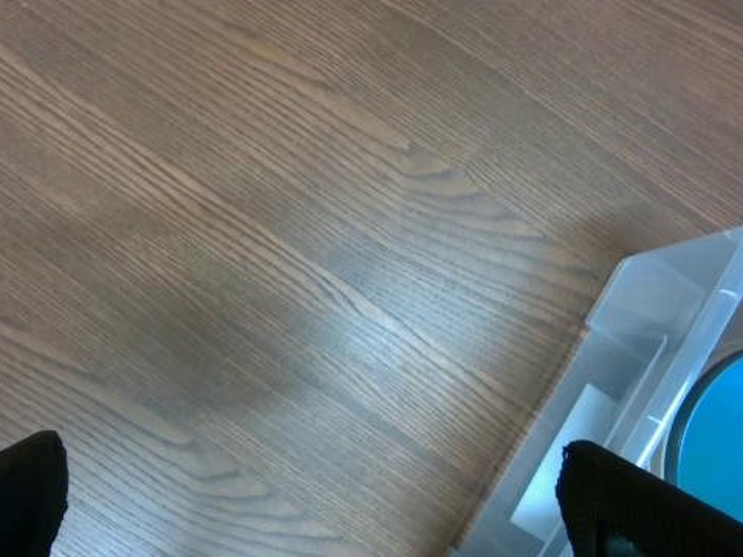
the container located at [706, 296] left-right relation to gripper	right
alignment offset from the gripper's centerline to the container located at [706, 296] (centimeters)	right 21.9 and down 5.9
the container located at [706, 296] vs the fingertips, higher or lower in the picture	higher
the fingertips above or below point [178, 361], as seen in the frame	below
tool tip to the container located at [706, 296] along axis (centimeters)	17.8
